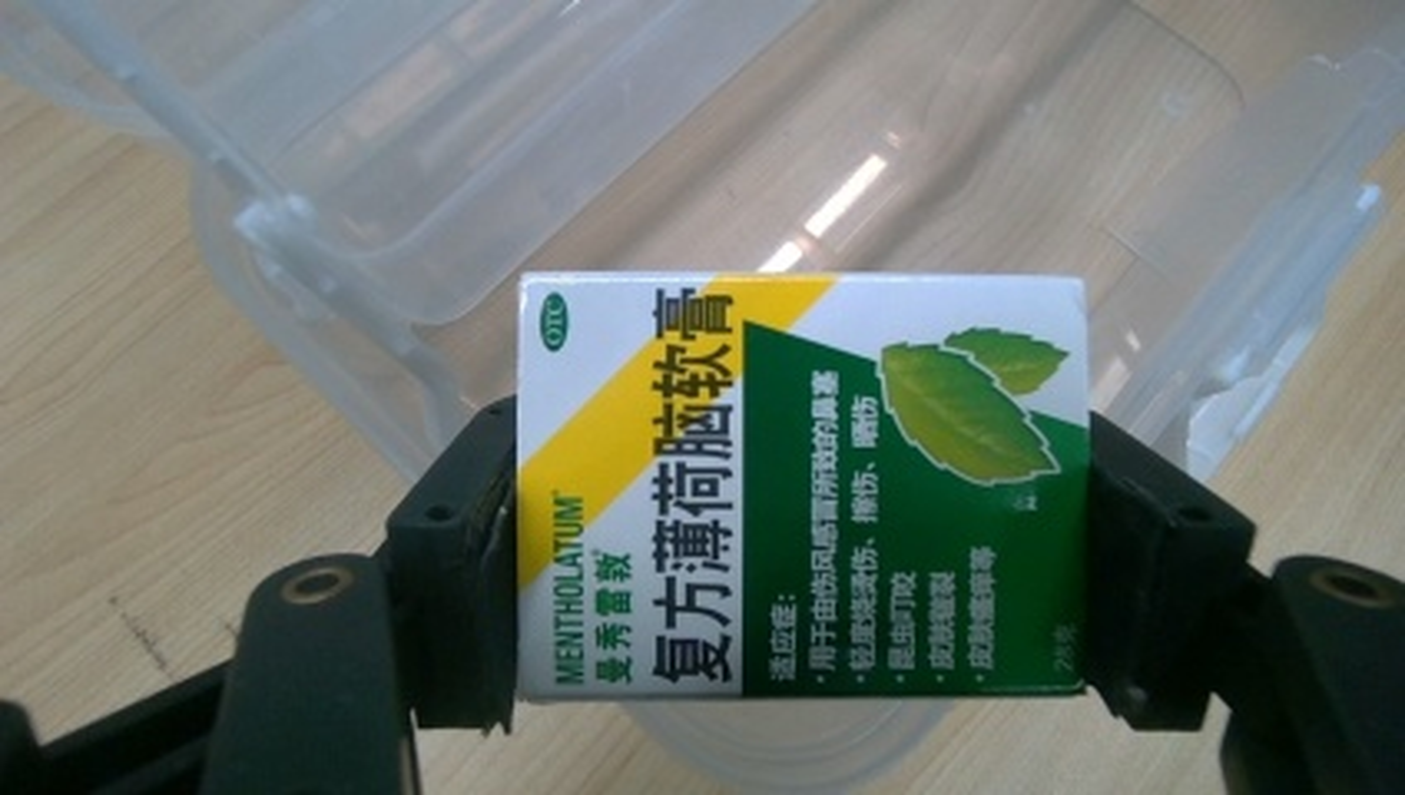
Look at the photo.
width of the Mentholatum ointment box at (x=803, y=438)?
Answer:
0.061 m
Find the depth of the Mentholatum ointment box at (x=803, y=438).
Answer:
0.077 m
